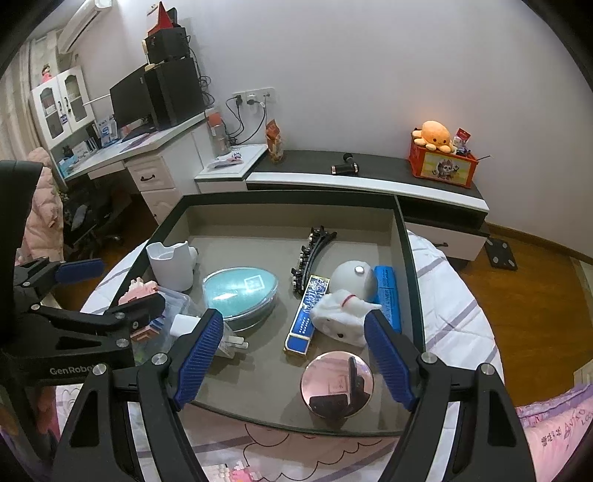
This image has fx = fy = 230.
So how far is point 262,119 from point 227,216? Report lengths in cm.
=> 109.3 cm
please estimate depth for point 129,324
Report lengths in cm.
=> 10.6 cm
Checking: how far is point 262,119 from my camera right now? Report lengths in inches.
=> 44.3 in
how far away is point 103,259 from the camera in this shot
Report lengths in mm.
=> 1427 mm
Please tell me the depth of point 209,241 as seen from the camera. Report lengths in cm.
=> 29.8 cm
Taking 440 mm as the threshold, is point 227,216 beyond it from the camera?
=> No
